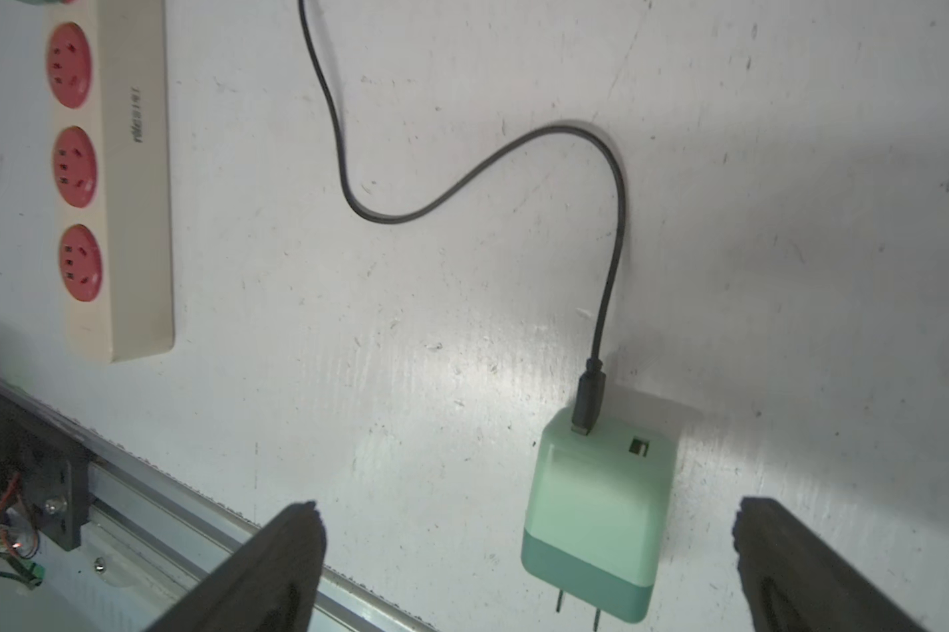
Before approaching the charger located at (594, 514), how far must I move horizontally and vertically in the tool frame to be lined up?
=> 0.022 m to the right, 0.028 m down.
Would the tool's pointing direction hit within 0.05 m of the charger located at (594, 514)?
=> Yep.
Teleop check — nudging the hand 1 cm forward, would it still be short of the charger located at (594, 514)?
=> Yep.
